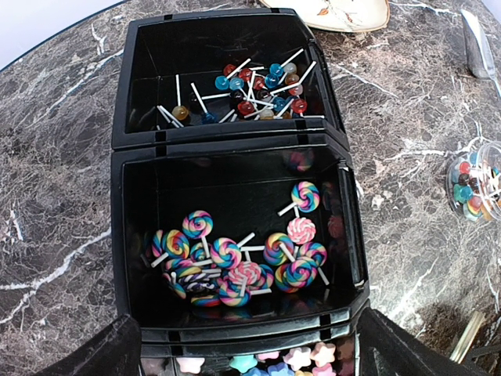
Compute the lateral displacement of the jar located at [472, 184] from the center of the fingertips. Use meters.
0.244 meters to the right
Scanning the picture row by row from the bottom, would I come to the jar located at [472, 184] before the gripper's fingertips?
no
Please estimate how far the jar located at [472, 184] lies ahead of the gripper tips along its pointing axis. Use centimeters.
14.0 centimeters
